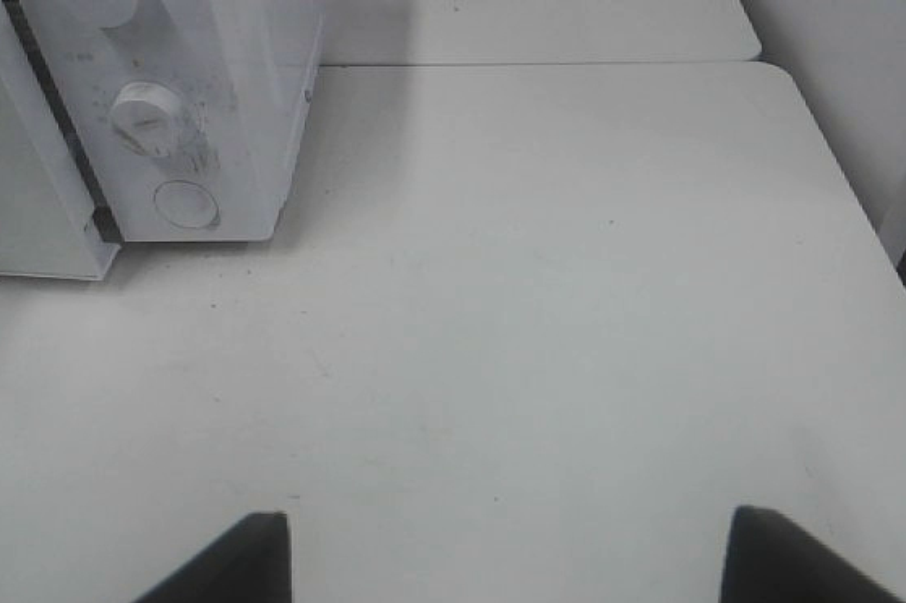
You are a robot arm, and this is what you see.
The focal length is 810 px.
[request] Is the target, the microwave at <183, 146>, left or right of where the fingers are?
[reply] left
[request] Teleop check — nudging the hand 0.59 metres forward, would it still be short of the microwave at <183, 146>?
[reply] no
